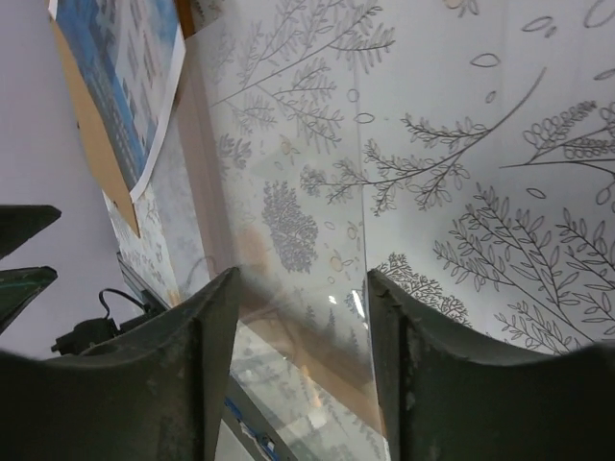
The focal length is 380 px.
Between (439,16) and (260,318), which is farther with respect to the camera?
(260,318)

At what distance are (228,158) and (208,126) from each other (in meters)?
0.03

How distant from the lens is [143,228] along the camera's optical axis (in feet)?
1.85

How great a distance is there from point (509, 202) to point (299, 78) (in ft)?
0.38

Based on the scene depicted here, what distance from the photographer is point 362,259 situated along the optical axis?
7.62 inches

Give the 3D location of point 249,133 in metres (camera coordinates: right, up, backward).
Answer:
(-0.036, 0.064, -0.242)

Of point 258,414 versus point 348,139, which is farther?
point 258,414

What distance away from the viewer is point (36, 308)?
78.5 centimetres

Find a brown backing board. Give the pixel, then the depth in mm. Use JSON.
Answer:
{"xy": [86, 126], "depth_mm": 668}

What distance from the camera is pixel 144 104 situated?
0.39m

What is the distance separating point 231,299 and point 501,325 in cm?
10.2

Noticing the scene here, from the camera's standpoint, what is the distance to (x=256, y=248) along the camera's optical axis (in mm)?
285

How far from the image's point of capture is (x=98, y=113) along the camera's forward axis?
551mm

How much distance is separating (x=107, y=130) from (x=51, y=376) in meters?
0.58

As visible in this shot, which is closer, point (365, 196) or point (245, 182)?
point (365, 196)

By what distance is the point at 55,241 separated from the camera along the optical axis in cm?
78.2

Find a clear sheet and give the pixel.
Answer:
[289, 327]

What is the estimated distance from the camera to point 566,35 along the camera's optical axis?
0.10 meters

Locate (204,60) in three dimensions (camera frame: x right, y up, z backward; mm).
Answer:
(-71, 119, -260)
